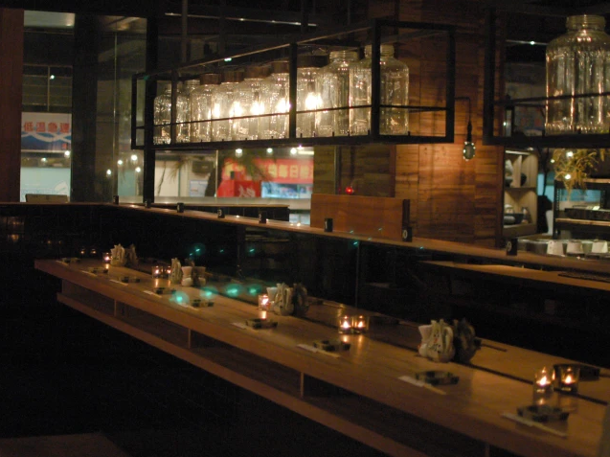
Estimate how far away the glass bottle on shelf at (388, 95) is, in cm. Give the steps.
Opposite edges: (382, 43), (381, 134)
Actual size ≈ 36.4 cm
Size in the image = √((382 - 381)² + (134 - 43)²) = 91 px
Focal length ≈ 860 px
Depth = focal length × actual size / size in the image = 860 × 36.4 / 91 = 344.0 cm
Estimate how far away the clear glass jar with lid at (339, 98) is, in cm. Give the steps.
Opposite edges: (340, 50), (329, 137)
Actual size ≈ 37.4 cm
Size in the image = √((340 - 329)² + (137 - 50)²) = 88 px
Depth = focal length × actual size / size in the image = 860 × 37.4 / 88 = 365.5 cm
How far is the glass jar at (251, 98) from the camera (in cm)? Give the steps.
Opposite edges: (252, 65), (252, 140)
Actual size ≈ 37.5 cm
Size in the image = 140 - 65 = 75 px
Depth = focal length × actual size / size in the image = 860 × 37.5 / 75 = 430.0 cm
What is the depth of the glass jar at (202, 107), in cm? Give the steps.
Opposite edges: (206, 73), (197, 142)
Actual size ≈ 38.7 cm
Size in the image = √((206 - 197)² + (142 - 73)²) = 70 px
Depth = focal length × actual size / size in the image = 860 × 38.7 / 70 = 475.5 cm
